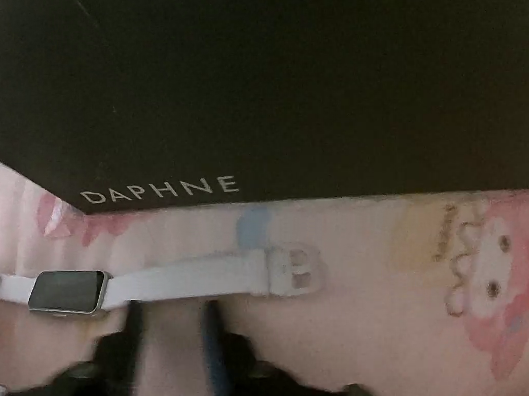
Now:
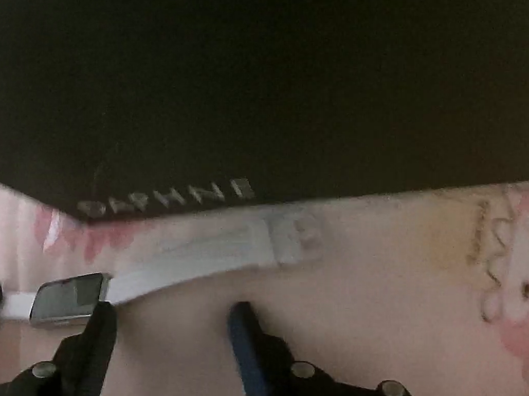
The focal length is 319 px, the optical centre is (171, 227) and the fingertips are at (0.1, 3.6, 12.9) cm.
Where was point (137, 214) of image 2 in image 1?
[134, 203]
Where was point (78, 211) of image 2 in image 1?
[80, 200]
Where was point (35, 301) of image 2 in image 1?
[34, 289]
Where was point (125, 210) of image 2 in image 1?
[123, 200]
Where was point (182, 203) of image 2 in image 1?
[175, 196]
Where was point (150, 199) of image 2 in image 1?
[147, 191]
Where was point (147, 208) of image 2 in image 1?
[143, 199]
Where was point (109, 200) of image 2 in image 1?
[109, 191]
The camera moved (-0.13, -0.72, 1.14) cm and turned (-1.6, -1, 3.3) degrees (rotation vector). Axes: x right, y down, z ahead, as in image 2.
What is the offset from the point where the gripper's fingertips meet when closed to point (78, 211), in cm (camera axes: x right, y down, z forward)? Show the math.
In image 1: (80, 200)
Lens distortion: small
Corrected for the turn = (80, 200) rotated by (1.6, 1, -3.3) degrees = (84, 196)
Parallax in y = 196 − 211 = -15 px
Pixels from centre = 196 − 227 = -31 px
Depth = (focal length × move down − pixels from centre × move ahead) / parallax = (319 × (-0.72) − (-31) × 1.14) / (-15) = (-229.68 − (-35.34)) / (-15) = -194.34 / (-15) = 13.0 cm
Right of the camera = (x − centre x) × depth / focal length = (78 − 171) × 13.0 / 319 = -3.8 cm
Down from the camera = (y − centre y) × depth / focal length = (211 − 227) × 13.0 / 319 = -0.7 cm
From the fingertips = (right, down, depth) − fingertips = (-3.8, -0.7, 13.0) − (0.1, 3.6, 12.9) = (-3.9, -4.3, 0.1) cm
Between the fingers? no
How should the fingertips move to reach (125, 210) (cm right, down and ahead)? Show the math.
In image 1: (123, 200)
Lens distortion: too large to triangulate
Estimated depth ≈ 11.9 cm
Right of the camera = (x − centre x) × depth / focal length = (125 − 171) × 11.9 / 319 = -1.7 cm
Down from the camera = (y − centre y) × depth / focal length = (210 − 227) × 11.9 / 319 = -0.6 cm
From the fingertips = (right, down, depth) − fingertips = (-1.7, -0.6, 11.9) − (0.1, 3.6, 12.9) = (-1.8, -4.2, -1.0) cm
Between the fingers? no
